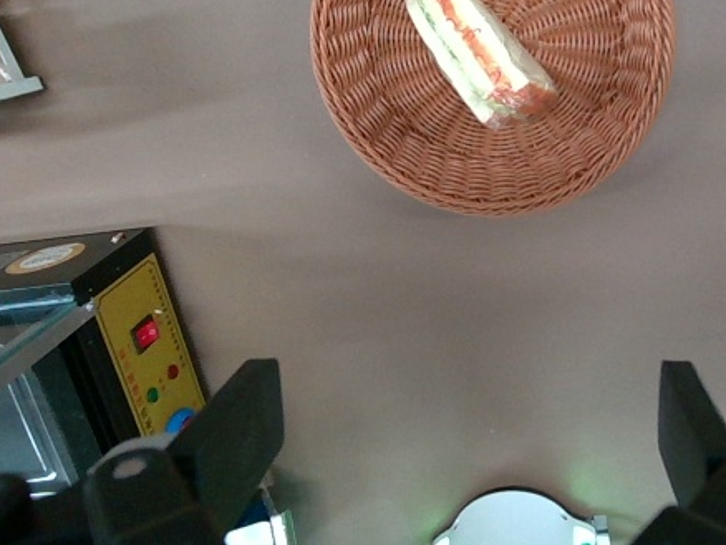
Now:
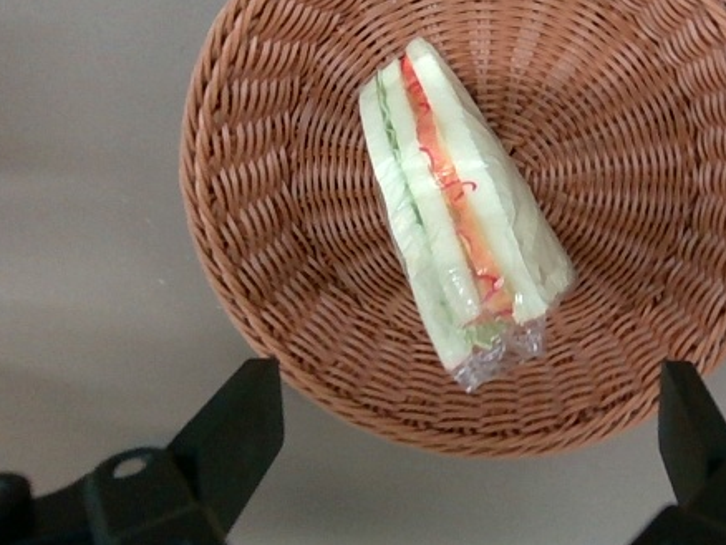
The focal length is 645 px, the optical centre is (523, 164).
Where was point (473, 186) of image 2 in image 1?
[479, 30]
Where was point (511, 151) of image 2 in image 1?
[502, 19]
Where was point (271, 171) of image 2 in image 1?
[362, 64]
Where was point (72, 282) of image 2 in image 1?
[253, 165]
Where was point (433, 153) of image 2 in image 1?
[454, 19]
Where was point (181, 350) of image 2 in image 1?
[326, 197]
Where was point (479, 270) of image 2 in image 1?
[490, 71]
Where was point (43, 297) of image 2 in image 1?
[238, 178]
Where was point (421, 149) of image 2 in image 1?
[448, 19]
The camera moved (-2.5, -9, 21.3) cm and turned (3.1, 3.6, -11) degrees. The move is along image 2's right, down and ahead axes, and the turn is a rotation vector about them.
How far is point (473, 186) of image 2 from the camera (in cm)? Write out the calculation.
Match in image 1: (479, 30)
Lens distortion: small
With the camera's turn undone = (479, 30) rotated by (-3.1, -3.6, 11) degrees = (462, 56)
Shift in y = 56 - 186 = -130 px
Pixels from centre = 56 - 164 = -108 px
Depth = (focal length · move down - pixels from centre · move ahead) / shift = (645 · (-9) - (-108) · 21.3) / (-130) = (-5805 - (-2300.4)) / (-130) = -3504.6 / (-130) = 27.0 cm
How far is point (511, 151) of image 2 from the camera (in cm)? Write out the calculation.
Match in image 1: (502, 19)
Lens distortion: small
With the camera's turn undone = (502, 19) rotated by (-3.1, -3.6, 11) degrees = (487, 50)
Shift in y = 50 - 151 = -101 px
Pixels from centre = 50 - 164 = -114 px
Depth = (focal length · move down - pixels from centre · move ahead) / shift = (645 · (-9) - (-114) · 21.3) / (-101) = (-5805 - (-2428.2)) / (-101) = -3376.8 / (-101) = 33.4 cm
